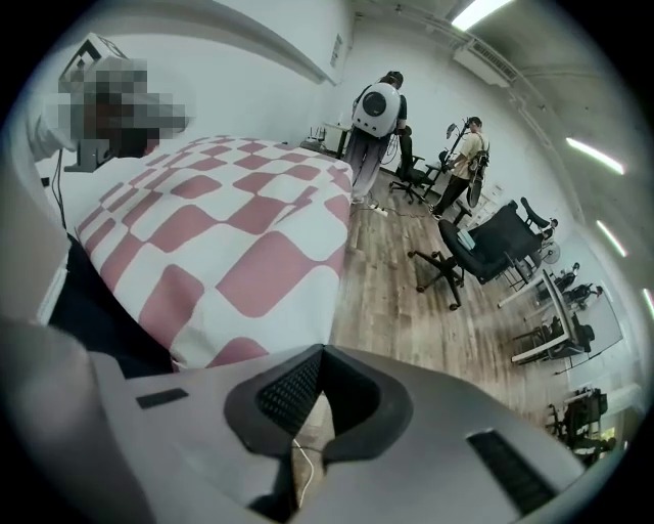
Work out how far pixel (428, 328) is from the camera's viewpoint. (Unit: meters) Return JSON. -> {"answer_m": 0.985}
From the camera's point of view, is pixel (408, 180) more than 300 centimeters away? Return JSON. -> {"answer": false}
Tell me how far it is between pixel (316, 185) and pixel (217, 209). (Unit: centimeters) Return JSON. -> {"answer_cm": 19.5}
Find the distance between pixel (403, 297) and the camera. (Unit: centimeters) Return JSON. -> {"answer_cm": 109.4}
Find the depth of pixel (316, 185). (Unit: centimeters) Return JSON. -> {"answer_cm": 29.8}
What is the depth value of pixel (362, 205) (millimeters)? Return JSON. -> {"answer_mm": 1764}
